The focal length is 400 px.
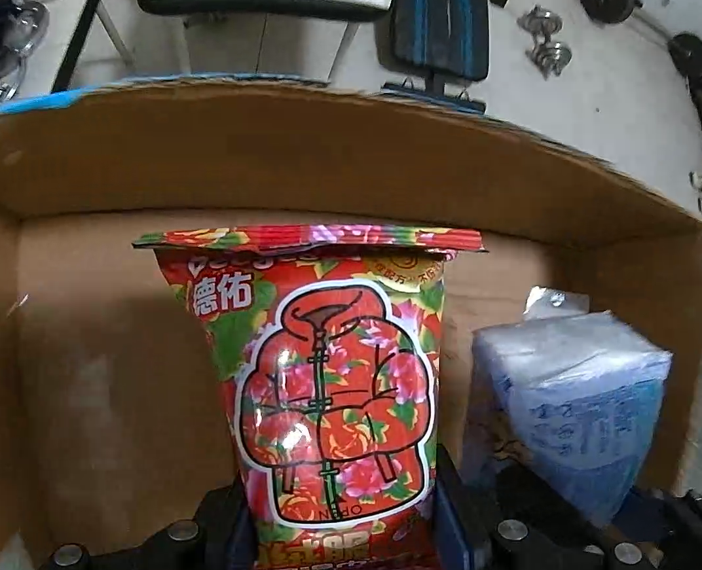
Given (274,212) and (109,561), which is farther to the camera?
(274,212)

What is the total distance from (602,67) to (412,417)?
2.00 m

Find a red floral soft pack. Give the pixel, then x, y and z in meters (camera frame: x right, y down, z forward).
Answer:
[332, 388], at (-0.004, 0.023, 0.087)

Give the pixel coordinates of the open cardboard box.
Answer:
(276,165)

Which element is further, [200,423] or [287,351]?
[200,423]

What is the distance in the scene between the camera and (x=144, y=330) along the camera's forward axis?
7.07 inches

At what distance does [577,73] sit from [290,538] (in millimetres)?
1824

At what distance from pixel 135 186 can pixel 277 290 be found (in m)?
0.10

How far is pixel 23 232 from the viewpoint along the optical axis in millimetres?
158

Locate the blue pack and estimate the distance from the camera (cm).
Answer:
(570, 400), 10.3 cm

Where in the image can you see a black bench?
(441, 2)

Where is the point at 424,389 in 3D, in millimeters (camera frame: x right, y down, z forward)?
(18, 25, 92)

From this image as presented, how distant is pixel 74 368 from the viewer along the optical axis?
16.7 centimetres

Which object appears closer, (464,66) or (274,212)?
(274,212)

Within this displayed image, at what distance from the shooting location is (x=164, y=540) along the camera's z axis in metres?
0.06

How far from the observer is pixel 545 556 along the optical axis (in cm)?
5.8

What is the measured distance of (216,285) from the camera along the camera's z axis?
0.293 feet

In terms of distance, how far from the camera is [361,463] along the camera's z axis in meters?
0.09

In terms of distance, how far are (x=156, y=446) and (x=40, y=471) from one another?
79mm

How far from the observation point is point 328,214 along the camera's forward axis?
0.20 meters

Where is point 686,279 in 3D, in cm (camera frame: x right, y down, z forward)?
(18.1, -1.2, 15.9)
